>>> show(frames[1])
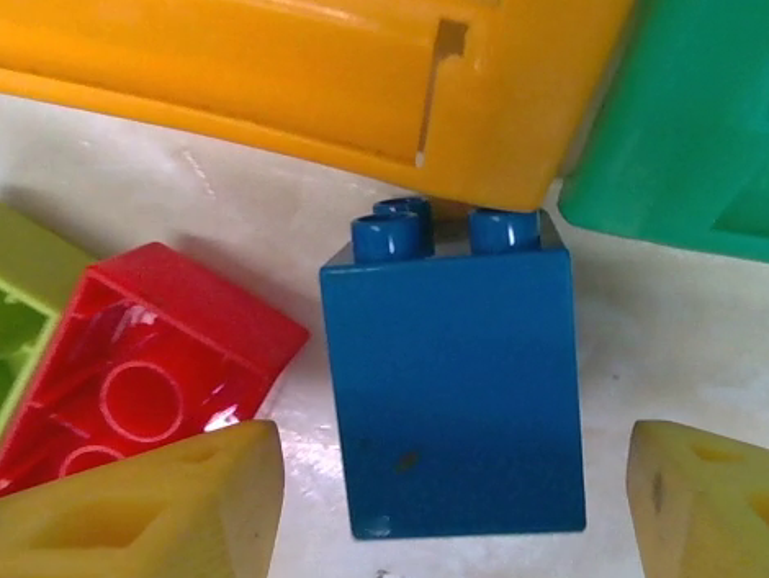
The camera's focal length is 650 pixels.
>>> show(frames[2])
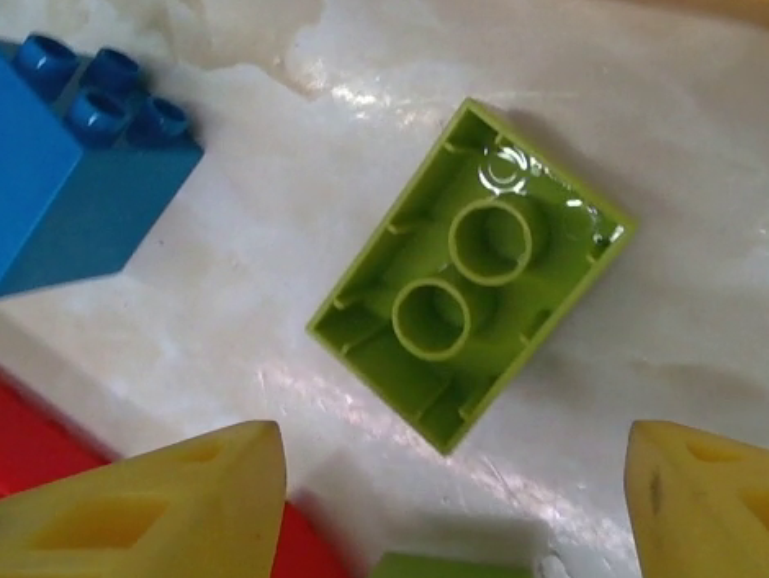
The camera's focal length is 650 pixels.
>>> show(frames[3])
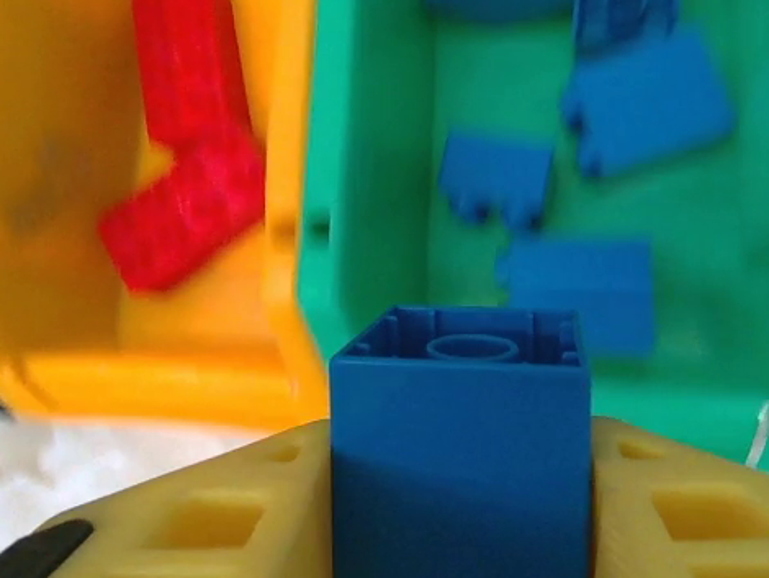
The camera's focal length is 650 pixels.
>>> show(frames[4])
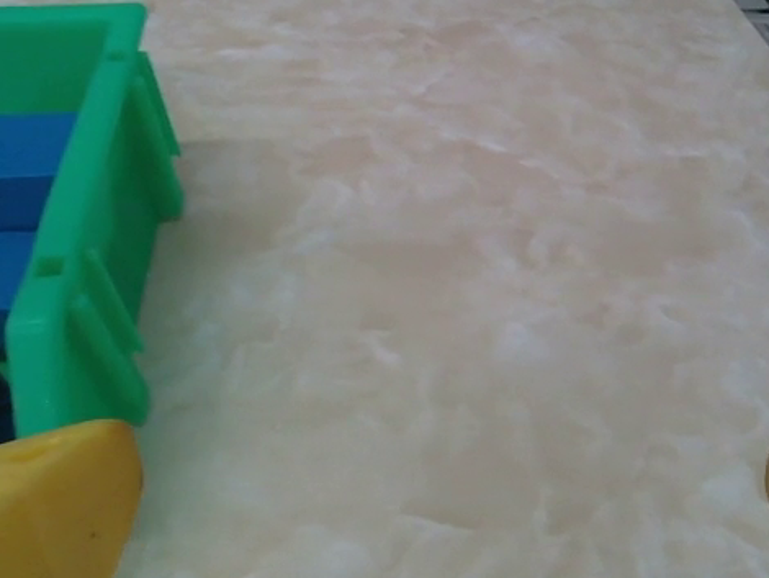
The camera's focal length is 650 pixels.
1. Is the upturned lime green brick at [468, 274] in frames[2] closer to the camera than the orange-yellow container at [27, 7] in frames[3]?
Yes
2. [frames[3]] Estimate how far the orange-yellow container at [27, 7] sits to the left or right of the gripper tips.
Left: 13.7 centimetres
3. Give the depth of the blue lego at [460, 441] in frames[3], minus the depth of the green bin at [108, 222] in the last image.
-12.0 centimetres
